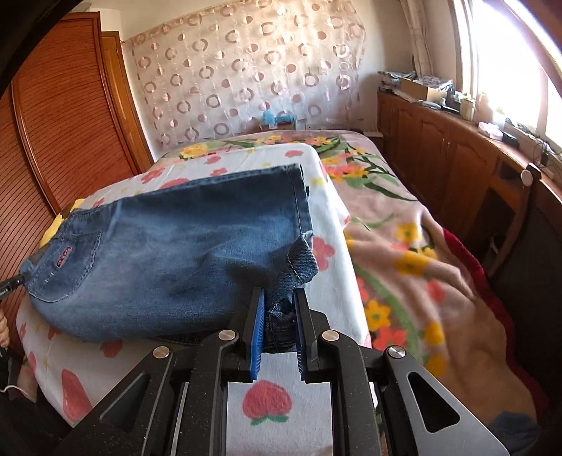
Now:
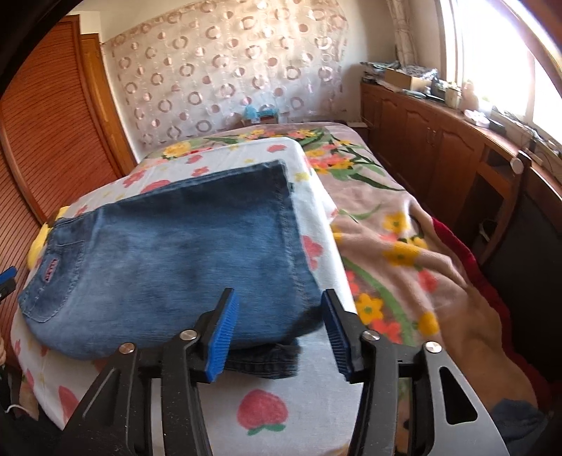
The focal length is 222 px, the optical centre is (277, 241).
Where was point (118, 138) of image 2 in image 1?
[136, 136]
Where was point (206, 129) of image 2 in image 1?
[224, 132]
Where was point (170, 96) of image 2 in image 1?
[189, 97]
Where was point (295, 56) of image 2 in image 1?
[314, 63]
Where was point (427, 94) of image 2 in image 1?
[443, 105]
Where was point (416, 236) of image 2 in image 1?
[427, 246]
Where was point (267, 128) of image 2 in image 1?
[285, 134]
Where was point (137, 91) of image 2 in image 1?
[156, 91]
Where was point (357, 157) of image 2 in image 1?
[372, 166]
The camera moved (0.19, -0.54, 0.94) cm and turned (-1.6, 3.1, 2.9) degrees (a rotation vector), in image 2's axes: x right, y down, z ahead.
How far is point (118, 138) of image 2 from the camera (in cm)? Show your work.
Match in image 1: (136, 136)
Lens distortion: too large to triangulate
Depth by eye ≈ 160.7 cm
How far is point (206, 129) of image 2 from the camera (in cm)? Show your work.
Match in image 1: (224, 132)
Lens distortion: too large to triangulate
Depth by eye ≈ 183.0 cm
